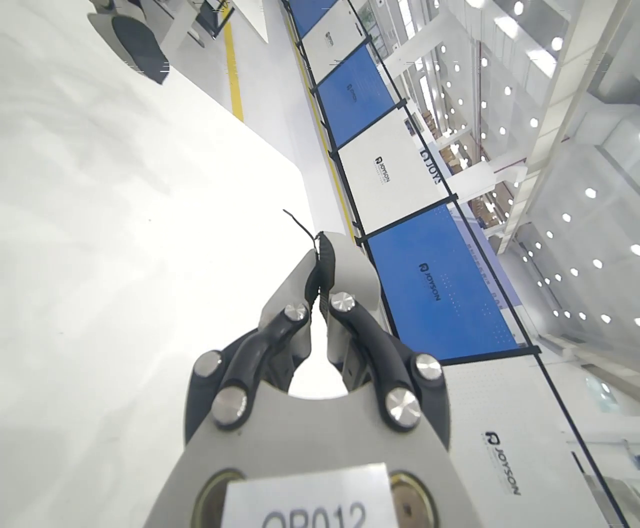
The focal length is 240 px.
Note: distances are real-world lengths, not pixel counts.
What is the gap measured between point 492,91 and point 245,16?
6.23 meters

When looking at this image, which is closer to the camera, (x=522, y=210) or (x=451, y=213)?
(x=451, y=213)

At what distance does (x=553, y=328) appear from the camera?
5.83 metres

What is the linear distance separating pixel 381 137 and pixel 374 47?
1326 millimetres

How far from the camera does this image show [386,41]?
5259 millimetres

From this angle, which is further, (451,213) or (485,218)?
(485,218)

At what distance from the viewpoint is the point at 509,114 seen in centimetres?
485.7

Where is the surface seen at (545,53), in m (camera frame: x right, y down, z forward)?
(3.570, -3.180, 3.597)

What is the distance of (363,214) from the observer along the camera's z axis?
2664mm

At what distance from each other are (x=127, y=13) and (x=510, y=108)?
676.5 centimetres

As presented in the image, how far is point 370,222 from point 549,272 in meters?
6.42

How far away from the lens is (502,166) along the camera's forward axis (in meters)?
5.24

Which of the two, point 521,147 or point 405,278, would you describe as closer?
point 405,278

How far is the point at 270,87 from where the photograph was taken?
232.1 cm

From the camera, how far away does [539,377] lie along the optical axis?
1.52 meters

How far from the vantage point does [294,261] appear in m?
0.50

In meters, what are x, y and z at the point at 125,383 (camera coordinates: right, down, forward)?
(-0.184, 0.122, 0.205)
